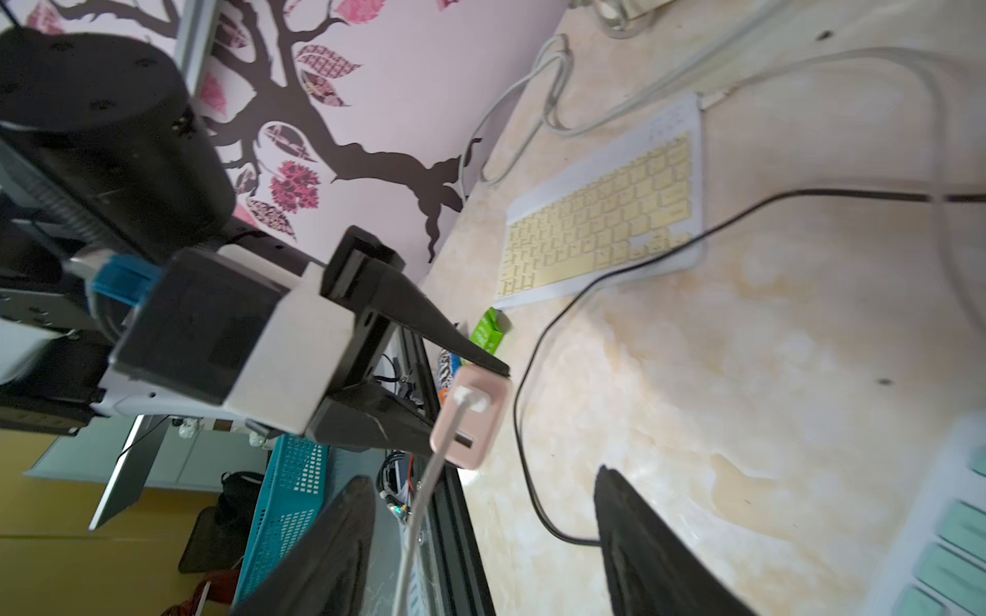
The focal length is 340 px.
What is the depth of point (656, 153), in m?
0.307
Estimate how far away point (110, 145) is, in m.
0.123
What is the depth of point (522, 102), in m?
0.586
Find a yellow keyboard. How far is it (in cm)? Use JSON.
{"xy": [607, 225], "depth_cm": 32.7}
